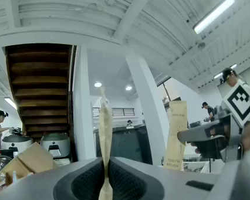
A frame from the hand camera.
### Of the point at (42, 57) and the packet at pixel (105, 139), which sits deeper in the scene?
the point at (42, 57)

### Farther one, the point at (29, 134) or the point at (85, 56)?
the point at (29, 134)

### Would the point at (91, 36) be more than 280cm from the camera in this shot? Reply YES or NO.
NO

### At what distance from the camera does the point at (157, 112) appear?
110.1cm

### What's the depth to the point at (52, 66)?
126.0cm

### How far is it from the point at (32, 56) over to the packet at pixel (105, 139)?
194.7cm

